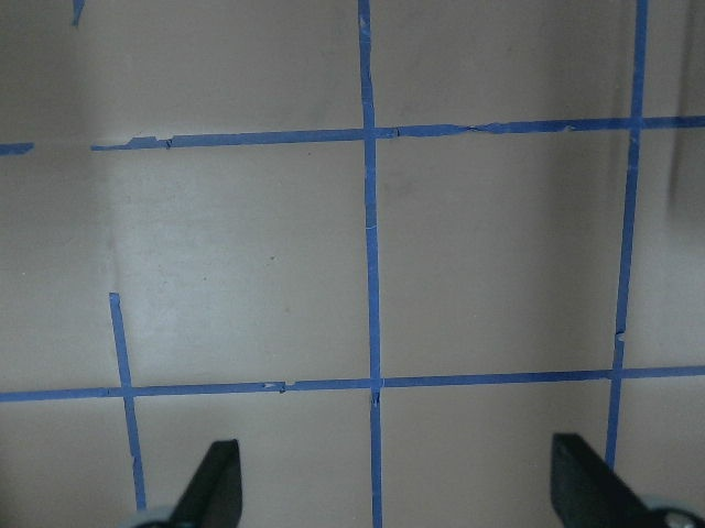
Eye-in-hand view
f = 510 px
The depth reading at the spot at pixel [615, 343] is 501 mm.
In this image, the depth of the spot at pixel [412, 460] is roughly 526 mm.
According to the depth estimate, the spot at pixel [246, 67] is 448 mm from the camera.
